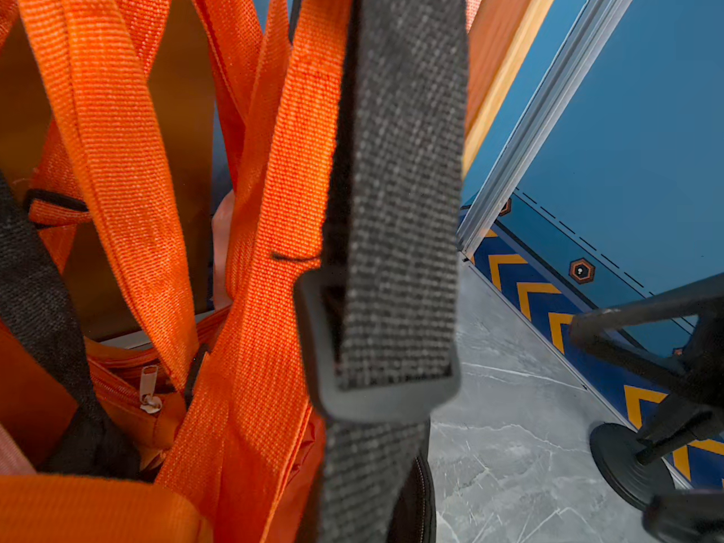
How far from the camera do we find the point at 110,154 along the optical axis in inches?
4.72

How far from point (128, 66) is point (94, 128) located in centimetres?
2.1

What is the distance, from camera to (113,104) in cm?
11.3

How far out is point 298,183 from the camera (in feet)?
0.428

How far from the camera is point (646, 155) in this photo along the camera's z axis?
0.619 metres

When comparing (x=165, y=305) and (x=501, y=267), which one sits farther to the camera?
(x=501, y=267)

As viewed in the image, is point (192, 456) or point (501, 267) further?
point (501, 267)

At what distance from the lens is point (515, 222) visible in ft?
2.653

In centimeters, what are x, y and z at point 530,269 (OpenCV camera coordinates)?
(34.5, -0.4, 80.6)

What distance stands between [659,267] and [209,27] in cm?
72.8

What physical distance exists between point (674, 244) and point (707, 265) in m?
0.048

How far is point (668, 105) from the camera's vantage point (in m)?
0.586

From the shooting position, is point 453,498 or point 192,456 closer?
point 192,456

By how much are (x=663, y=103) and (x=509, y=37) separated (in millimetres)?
553

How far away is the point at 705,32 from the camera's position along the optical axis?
21.28 inches

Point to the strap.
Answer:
[395, 169]

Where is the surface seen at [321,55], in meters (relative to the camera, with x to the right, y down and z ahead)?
(-0.014, -0.066, 0.122)

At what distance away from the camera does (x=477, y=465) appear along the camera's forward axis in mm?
510
